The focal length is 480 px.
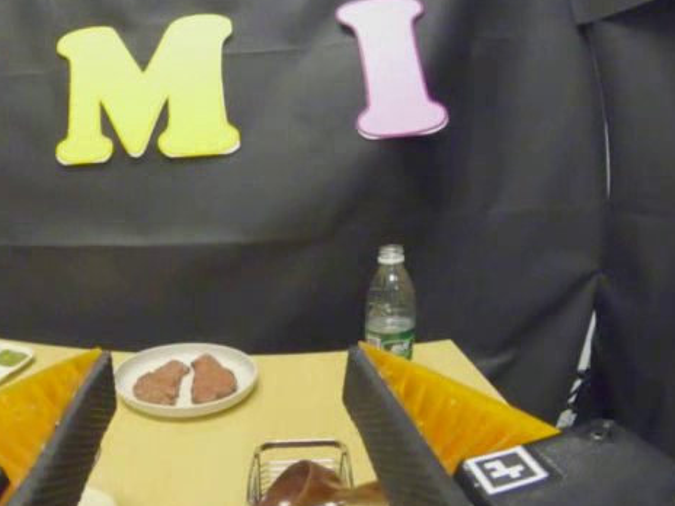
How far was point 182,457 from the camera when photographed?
459mm

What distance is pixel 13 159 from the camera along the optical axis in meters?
0.721

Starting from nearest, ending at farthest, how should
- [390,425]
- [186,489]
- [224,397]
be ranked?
[390,425] → [186,489] → [224,397]

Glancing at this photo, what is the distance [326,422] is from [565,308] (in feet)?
2.234

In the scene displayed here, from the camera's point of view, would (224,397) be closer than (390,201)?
Yes

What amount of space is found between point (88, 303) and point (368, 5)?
0.853 m

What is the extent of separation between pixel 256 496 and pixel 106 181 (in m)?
0.698

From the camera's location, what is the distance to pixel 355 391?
15.1 centimetres

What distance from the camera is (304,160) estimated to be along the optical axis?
80.8cm

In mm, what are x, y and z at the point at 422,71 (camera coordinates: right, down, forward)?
(172, -363, 783)

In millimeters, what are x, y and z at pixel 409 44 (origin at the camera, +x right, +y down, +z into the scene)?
(153, -423, 771)

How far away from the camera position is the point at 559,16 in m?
0.798

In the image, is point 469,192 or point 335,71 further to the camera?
point 469,192

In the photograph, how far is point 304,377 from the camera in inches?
26.46

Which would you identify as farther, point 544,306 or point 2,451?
point 544,306

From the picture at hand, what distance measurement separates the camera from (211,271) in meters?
0.828

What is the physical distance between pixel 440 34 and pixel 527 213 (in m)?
0.432

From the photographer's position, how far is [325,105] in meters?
0.792

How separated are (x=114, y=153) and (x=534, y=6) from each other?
37.06 inches

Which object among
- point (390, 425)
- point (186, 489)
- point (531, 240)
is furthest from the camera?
point (531, 240)

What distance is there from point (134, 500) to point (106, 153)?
68.5 centimetres

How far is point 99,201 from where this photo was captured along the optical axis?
775 millimetres

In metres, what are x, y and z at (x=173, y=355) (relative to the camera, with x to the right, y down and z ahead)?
(-0.253, 0.196, 0.701)
